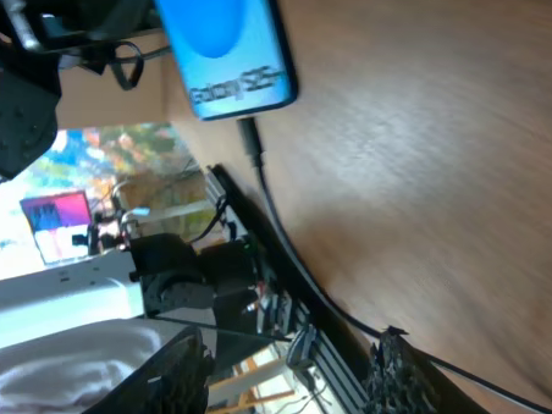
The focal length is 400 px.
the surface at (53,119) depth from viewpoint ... 0.295 meters
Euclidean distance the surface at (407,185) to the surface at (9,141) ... 0.284 meters
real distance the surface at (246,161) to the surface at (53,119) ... 0.272 meters
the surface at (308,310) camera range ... 0.421 meters
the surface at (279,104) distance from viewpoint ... 0.166 meters
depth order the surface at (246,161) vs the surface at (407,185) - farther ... the surface at (246,161)
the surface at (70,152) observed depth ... 2.412 meters
